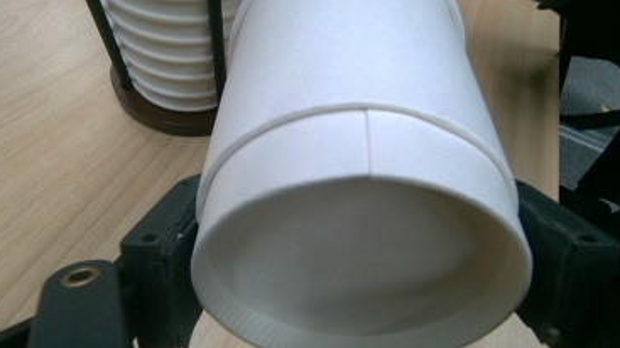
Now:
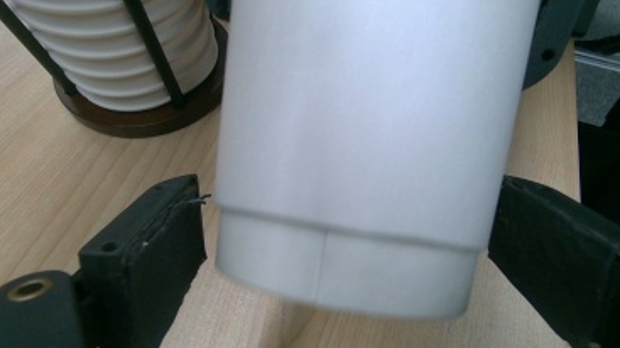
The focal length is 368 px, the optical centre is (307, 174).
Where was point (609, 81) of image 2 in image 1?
[579, 154]
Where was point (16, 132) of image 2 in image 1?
[68, 114]
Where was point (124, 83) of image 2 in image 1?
[182, 86]
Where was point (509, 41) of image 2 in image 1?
moved
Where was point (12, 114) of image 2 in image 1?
[66, 97]
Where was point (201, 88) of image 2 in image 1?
hidden
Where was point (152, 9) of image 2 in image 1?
[226, 29]
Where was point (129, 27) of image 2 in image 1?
[203, 40]
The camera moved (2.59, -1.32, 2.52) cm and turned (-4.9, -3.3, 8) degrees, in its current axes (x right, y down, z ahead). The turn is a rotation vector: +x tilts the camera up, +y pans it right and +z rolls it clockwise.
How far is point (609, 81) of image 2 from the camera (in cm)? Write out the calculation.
In image 1: (579, 154)
Lens distortion: small
Without the rotation = (579, 154) rotated by (4.9, 3.3, -8) degrees = (609, 79)
Parallax in y = 79 − 81 = -2 px, too small to triangulate
Depth ≈ 102.3 cm
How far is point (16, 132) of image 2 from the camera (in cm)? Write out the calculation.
In image 1: (68, 114)
Lens distortion: small
Without the rotation = (68, 114) rotated by (4.9, 3.3, -8) degrees = (86, 116)
Parallax in x = 86 − 16 = 70 px
Pixels from centre = 86 − 307 = -221 px
Depth = (focal length × move right − pixels from centre × move ahead) / parallax = (368 × 2.59 − (-221) × 2.52) / 70 = (953.12 − (-556.92)) / 70 = 1510.04 / 70 = 21.6 cm
